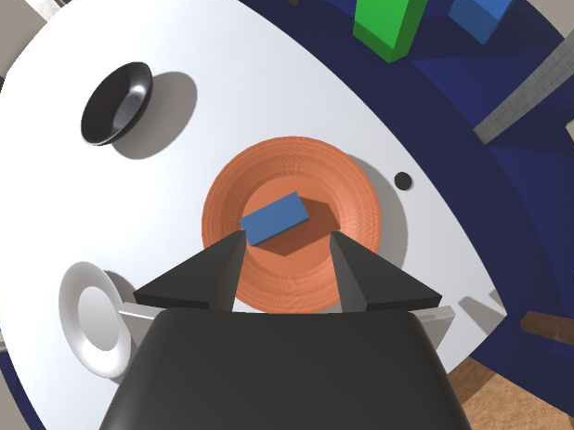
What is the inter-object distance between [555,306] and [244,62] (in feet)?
6.784

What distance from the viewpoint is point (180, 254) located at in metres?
0.279

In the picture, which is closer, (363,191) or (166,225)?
(363,191)

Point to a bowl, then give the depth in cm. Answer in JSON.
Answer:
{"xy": [117, 104], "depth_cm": 33.3}

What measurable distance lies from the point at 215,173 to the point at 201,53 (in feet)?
0.742

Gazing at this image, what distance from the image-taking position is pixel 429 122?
113.9 cm

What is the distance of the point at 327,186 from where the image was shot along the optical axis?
0.877 ft

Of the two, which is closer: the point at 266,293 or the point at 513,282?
the point at 266,293

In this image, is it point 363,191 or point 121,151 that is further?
point 121,151

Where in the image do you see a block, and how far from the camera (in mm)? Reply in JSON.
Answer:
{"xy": [274, 219], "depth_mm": 248}

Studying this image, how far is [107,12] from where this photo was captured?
0.439 m

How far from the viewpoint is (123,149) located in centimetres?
31.7

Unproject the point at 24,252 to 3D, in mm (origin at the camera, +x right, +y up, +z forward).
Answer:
(-578, -80, 322)

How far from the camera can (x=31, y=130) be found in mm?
387

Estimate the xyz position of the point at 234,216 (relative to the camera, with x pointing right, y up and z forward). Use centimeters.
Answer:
(-5.8, -0.2, 27.1)

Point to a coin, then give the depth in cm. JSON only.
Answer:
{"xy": [402, 181], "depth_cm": 26.3}

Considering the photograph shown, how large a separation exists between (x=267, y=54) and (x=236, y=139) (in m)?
0.151

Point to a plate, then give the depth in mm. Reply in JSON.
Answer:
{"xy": [304, 248], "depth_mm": 261}

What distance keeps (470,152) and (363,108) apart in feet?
4.056

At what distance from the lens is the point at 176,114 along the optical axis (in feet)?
1.031

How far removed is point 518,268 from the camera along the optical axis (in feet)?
3.100
